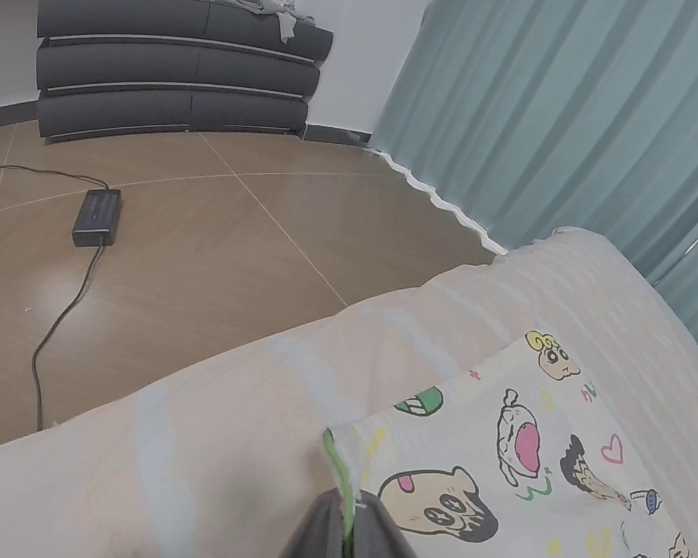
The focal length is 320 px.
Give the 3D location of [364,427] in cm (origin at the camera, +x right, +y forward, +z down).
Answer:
(0.6, 11.6, 5.8)

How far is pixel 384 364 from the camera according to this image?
163mm

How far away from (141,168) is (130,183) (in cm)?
10.8

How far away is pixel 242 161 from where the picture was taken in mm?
1217

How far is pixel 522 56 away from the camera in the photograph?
1.210 metres

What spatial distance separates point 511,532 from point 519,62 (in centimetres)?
174.0

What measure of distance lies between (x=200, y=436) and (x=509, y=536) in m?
0.126

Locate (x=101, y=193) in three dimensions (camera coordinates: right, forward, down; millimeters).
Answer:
(-674, 740, -257)

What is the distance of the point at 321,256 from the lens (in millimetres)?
941

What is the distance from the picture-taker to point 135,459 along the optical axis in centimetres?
8.8

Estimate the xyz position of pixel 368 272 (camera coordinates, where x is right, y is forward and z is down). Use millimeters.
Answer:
(57, 969, -21)

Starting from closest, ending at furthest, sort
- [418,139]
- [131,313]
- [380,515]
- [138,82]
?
[380,515] → [131,313] → [138,82] → [418,139]

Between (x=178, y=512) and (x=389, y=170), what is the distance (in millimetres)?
1881

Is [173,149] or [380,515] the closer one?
[380,515]

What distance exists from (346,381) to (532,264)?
34.3 centimetres

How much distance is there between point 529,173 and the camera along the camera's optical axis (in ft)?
4.411

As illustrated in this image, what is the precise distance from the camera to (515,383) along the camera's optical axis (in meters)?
0.162

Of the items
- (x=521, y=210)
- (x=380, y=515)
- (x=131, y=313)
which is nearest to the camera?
(x=380, y=515)

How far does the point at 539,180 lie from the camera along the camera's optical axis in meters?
1.314

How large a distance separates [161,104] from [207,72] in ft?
0.723

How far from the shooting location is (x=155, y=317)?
584mm

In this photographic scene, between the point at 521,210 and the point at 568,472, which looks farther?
the point at 521,210

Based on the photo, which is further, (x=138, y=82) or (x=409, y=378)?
(x=138, y=82)
